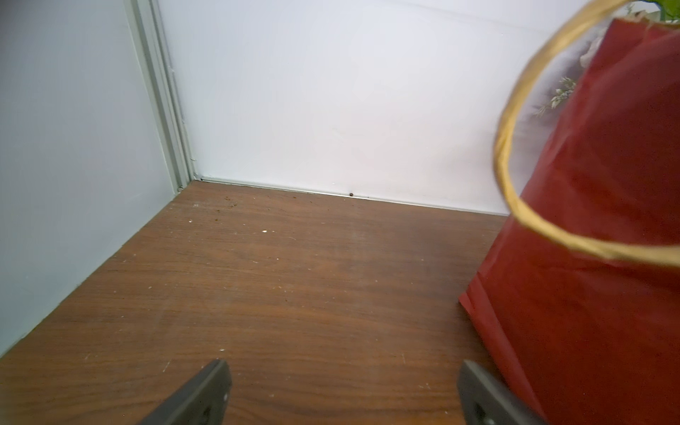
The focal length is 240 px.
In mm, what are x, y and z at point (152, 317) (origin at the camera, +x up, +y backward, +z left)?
(-80, -222, 175)

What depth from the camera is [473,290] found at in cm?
26.7

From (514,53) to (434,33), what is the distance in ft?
0.463

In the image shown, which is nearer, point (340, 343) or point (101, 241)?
point (340, 343)

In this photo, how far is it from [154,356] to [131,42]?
1.257ft

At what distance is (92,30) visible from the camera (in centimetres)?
27.7

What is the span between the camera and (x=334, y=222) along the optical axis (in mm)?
380

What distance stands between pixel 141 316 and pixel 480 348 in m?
0.329

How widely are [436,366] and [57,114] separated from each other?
0.451 m

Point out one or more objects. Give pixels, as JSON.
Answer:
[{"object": "beige twine handle", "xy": [502, 147]}]

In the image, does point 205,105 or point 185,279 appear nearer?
point 185,279

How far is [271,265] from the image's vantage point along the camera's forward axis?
0.956 feet

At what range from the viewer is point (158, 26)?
354 mm

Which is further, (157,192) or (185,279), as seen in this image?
(157,192)

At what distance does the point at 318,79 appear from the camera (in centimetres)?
40.3

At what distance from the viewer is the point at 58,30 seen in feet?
0.799

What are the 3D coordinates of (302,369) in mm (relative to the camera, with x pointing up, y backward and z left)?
(-114, -202, 32)

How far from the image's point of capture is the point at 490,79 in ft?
1.352
